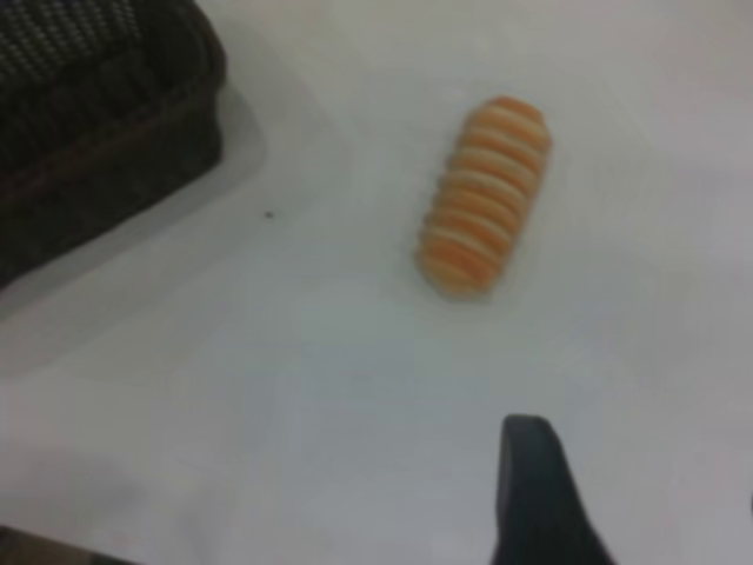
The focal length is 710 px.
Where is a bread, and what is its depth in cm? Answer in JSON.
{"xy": [485, 194], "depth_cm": 46.4}
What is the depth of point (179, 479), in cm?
45.0
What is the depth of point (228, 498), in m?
0.442
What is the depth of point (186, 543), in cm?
43.4
